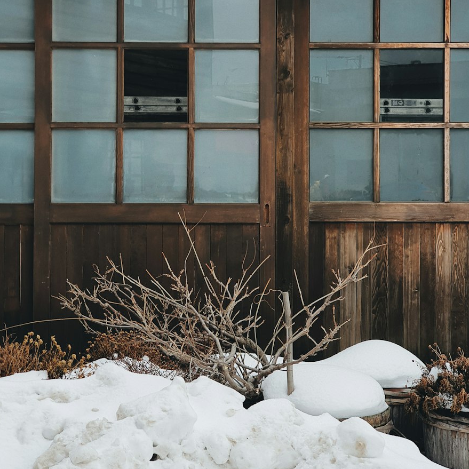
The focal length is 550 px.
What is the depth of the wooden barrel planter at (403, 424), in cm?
325.0
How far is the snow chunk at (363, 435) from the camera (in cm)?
224.4
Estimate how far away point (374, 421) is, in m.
2.864
